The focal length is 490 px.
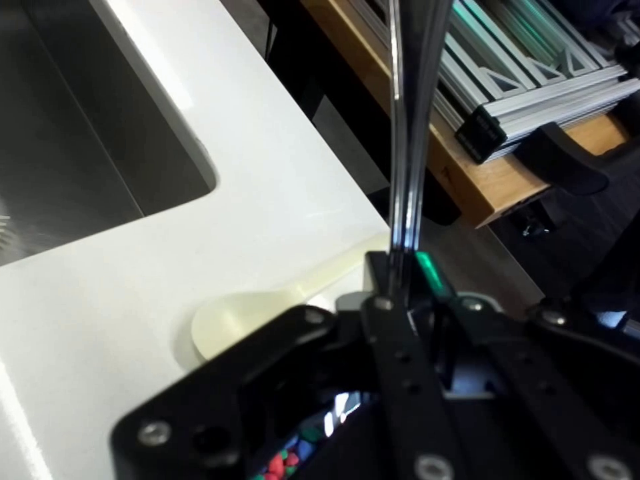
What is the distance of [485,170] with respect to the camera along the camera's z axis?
1.448 ft

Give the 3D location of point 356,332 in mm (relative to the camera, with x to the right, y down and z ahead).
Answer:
(9, 23, 124)

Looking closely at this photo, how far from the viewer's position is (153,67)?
0.319 m

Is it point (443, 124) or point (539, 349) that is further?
point (443, 124)

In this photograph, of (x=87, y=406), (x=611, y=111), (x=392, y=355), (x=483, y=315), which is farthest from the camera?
(x=611, y=111)

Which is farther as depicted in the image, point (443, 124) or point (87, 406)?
point (443, 124)

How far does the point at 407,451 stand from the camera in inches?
2.83

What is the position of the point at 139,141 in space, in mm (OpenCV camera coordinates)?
(-143, -78, 385)

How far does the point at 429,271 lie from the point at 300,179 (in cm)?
17.9

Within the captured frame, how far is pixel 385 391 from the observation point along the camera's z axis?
8.8 centimetres

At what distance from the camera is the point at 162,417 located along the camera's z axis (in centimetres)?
8.6

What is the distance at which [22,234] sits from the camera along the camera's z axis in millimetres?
398

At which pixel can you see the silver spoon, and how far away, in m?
(413, 133), 0.148 m

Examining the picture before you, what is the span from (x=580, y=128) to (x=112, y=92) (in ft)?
1.540

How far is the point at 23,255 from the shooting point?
391 millimetres

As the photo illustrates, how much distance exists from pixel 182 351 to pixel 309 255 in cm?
9.2

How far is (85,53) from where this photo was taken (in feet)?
1.343

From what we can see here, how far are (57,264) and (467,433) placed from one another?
0.694 ft
